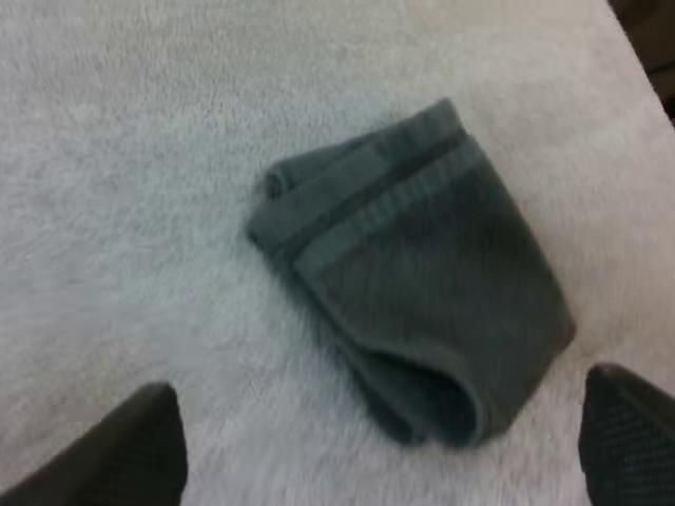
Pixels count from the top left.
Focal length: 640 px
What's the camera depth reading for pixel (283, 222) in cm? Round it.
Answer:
27 cm
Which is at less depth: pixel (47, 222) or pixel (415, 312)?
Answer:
Pixel (47, 222)
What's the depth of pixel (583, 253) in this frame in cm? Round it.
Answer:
37 cm
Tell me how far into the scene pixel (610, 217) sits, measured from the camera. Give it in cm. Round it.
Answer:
39 cm
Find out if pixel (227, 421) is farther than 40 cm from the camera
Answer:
No
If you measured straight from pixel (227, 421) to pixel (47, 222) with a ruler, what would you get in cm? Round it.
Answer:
9 cm
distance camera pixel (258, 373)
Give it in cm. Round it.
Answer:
25 cm
